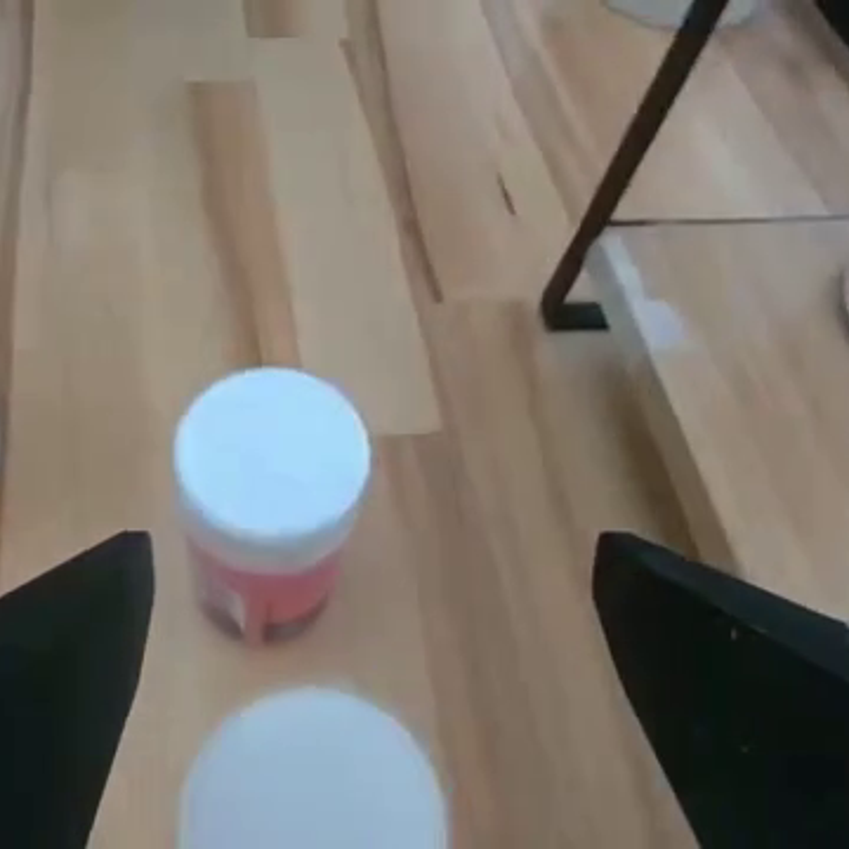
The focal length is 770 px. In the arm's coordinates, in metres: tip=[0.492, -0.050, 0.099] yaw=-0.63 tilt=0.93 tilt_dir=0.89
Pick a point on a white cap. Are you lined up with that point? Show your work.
White cap: pixel (312, 779)
Going straight down, the gripper lands at: (328, 719)
Offset right in the picture ~ -0.008 m
Offset up in the picture ~ -0.023 m
Picture right, in the arm's axes = (cos(yaw), sin(yaw)) = (cos(-0.63), sin(-0.63)) = (0.808, -0.589)
Picture up, in the arm's axes = (-sin(yaw), cos(yaw)) = (0.589, 0.808)
Move = offset right * picture right + offset up * picture up = -0.008 * (0.808, -0.589) + (-0.023) * (0.589, 0.808) = (-0.020, -0.014) m
Goal = tip + move = (0.492, -0.050) + (-0.020, -0.014) = (0.472, -0.064) m
Length of the move = sqrt((-0.020)**2 + (-0.014)**2) = 0.024 m
Lined up (within 0.02 m)? 0.024 >= 0.02, so no
